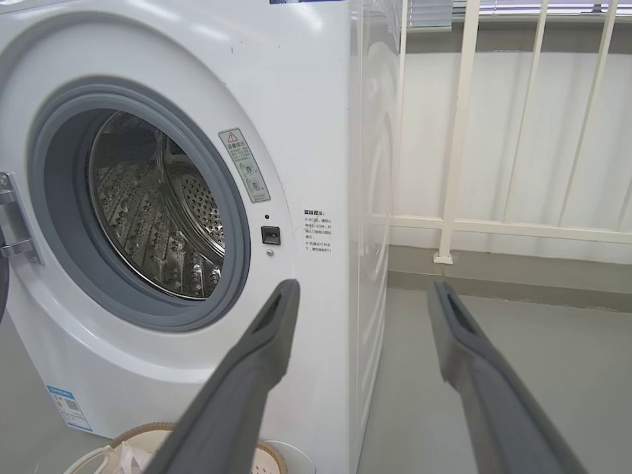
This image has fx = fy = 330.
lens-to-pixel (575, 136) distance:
94 cm
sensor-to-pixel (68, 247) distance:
50 cm
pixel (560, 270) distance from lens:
104 cm
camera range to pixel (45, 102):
40 cm
